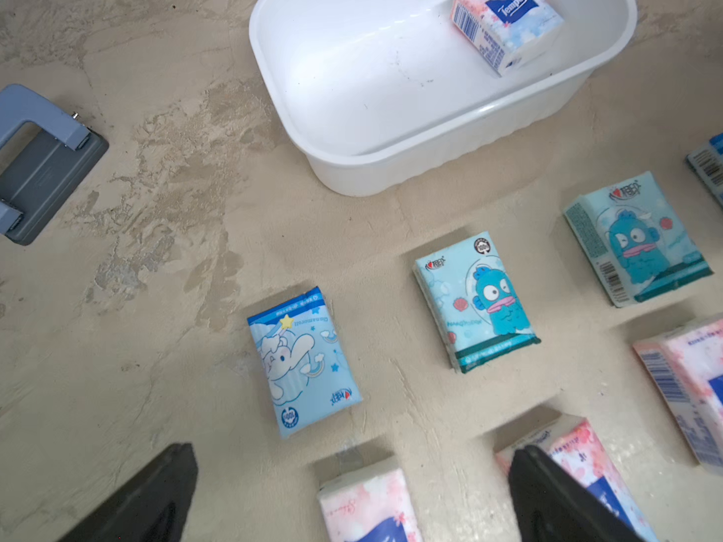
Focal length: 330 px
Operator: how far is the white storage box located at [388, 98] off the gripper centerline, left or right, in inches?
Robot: right: 1.1 in
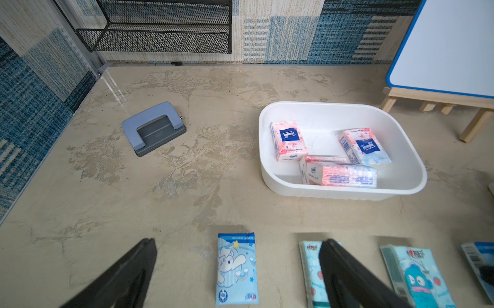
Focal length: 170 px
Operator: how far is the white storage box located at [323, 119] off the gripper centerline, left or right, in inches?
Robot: right: 6.5 in
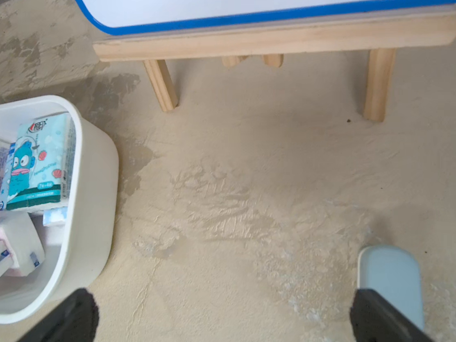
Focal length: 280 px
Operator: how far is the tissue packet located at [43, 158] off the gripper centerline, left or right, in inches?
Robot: left: 6.0 in
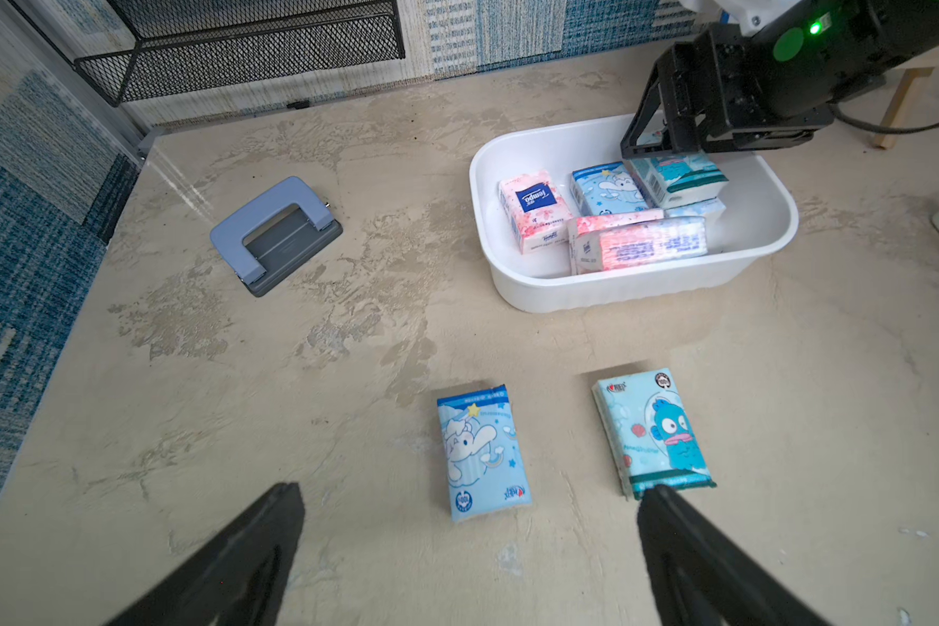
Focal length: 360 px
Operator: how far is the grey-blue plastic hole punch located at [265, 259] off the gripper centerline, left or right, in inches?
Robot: left: 7.9 in
